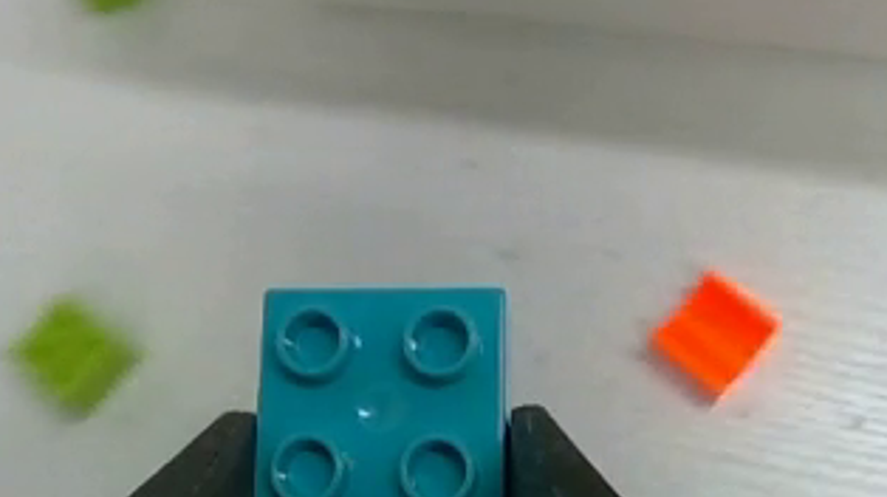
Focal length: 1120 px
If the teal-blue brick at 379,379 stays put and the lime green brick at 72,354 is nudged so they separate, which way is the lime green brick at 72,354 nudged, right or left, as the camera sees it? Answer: left
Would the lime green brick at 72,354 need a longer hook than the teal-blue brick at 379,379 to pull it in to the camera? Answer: yes
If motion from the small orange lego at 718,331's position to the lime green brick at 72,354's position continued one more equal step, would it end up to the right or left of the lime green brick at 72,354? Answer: left
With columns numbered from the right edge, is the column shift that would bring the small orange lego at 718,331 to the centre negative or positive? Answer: positive
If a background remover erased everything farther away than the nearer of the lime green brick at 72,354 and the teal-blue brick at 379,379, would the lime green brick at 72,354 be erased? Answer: yes
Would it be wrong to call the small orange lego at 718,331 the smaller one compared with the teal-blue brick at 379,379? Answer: no
